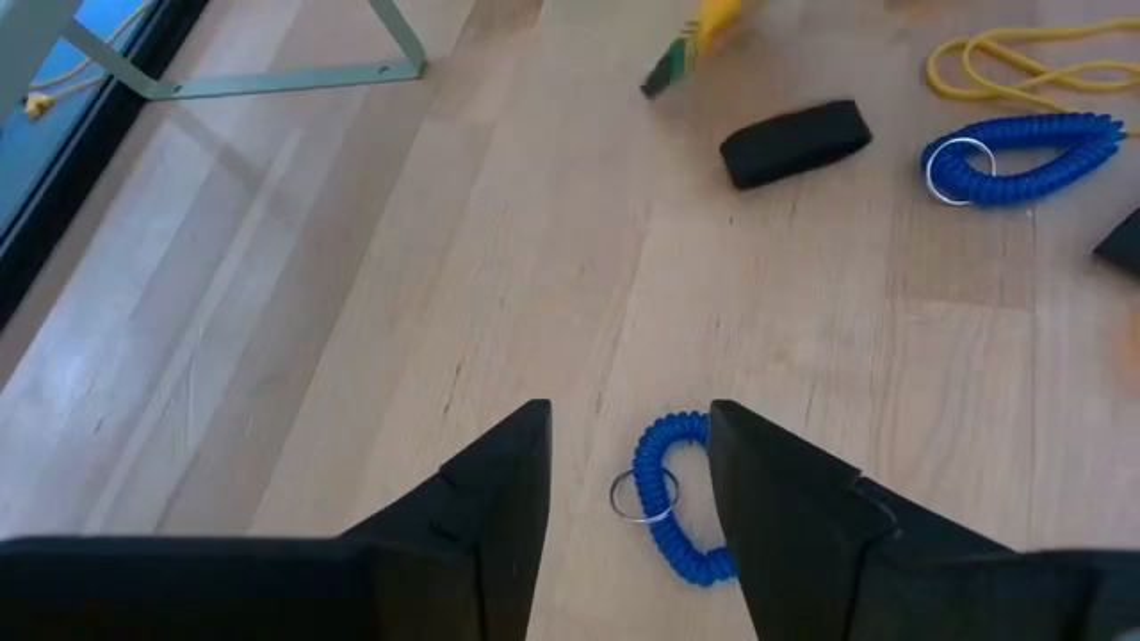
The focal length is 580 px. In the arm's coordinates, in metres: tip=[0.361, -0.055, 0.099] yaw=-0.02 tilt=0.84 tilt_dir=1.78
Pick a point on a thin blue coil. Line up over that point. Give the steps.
Thin blue coil: at (702, 568)
Going straight down, the gripper lands at: (681, 511)
Gap right in the picture ≈ 0.005 m
Gap up in the picture ≈ -0.020 m
Picture right, in the arm's axes = (cos(yaw), sin(yaw)) = (cos(-0.02), sin(-0.02)) = (1.000, -0.020)
Picture up, in the arm's axes = (-sin(yaw), cos(yaw)) = (0.020, 1.000)
Move = gap right * picture right + gap up * picture up = 0.005 * (1.000, -0.020) + (-0.020) * (0.020, 1.000) = (0.005, -0.020) m
New position = tip + move = (0.361, -0.055) + (0.005, -0.020) = (0.366, -0.075) m
Length of the move = sqrt(0.005^2 + (-0.020)^2) = 0.021 m
Lined up before the move (within 0.02 m)? 0.021 >= 0.02, so no
